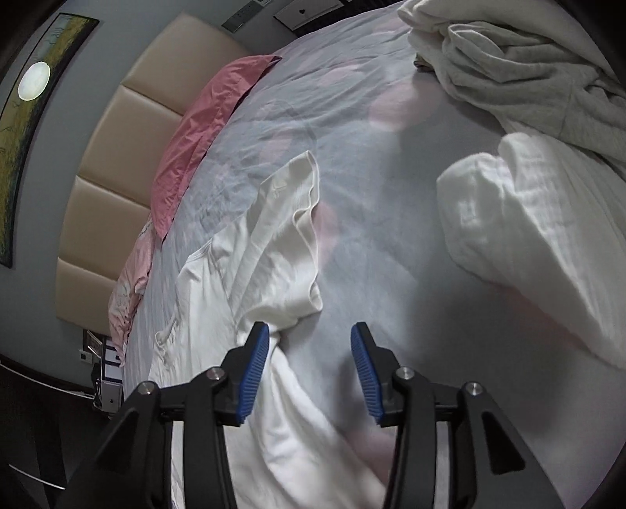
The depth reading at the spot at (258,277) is 20.3 cm.
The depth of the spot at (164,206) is 68.4 cm.
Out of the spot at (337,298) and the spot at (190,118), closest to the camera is the spot at (337,298).
